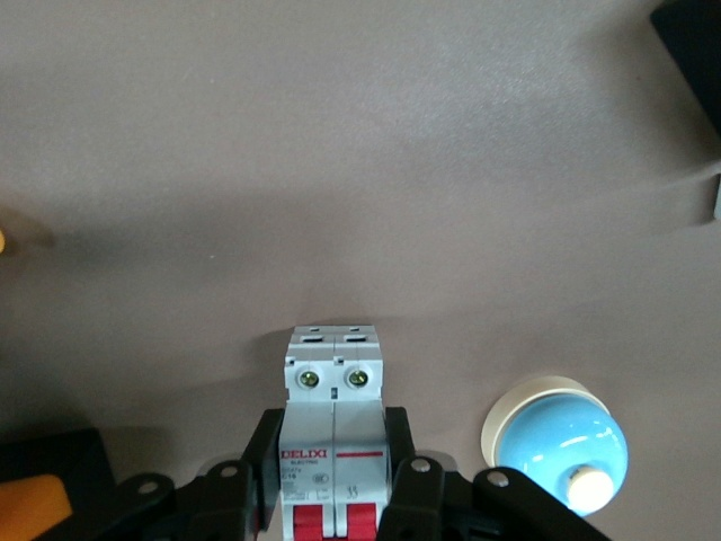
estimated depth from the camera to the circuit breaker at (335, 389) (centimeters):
15.6
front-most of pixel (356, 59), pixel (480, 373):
pixel (356, 59)
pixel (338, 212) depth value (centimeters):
18.6
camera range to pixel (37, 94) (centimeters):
16.4
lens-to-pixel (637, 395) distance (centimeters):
22.4
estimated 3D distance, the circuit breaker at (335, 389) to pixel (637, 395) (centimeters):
16.7
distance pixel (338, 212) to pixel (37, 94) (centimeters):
12.3
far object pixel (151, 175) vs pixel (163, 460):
pixel (163, 460)
